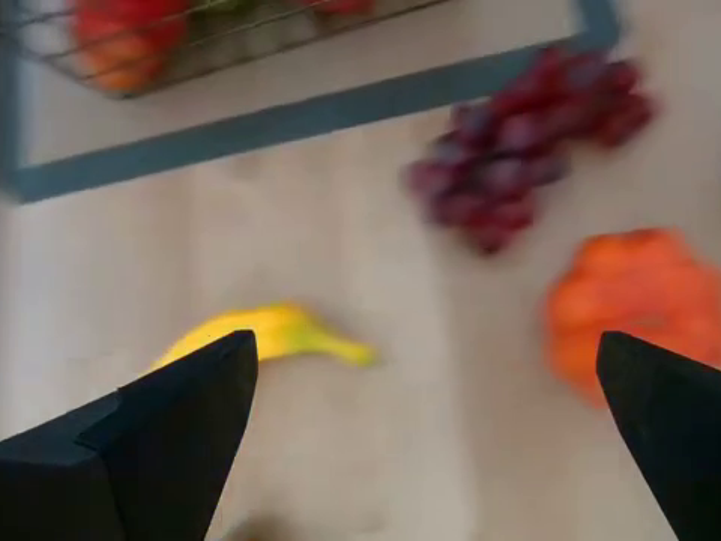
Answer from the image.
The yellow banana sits 15 centimetres from the gripper's fingertips.
